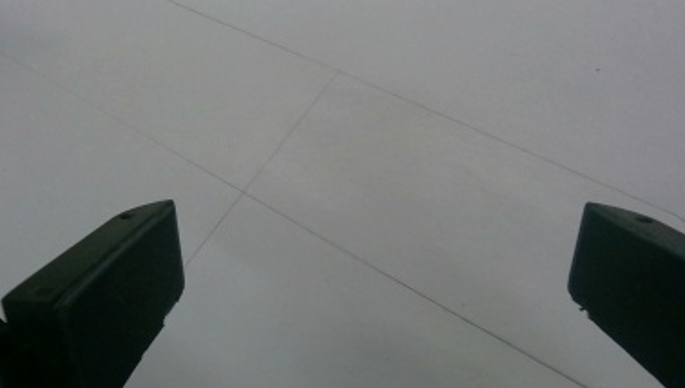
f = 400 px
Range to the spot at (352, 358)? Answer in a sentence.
The depth is 16.7 cm.

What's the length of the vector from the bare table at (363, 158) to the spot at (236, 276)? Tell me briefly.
Approximately 8.7 cm.

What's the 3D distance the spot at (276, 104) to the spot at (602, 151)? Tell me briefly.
17.6 cm or so.

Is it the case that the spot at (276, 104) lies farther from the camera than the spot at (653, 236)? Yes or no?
Yes.

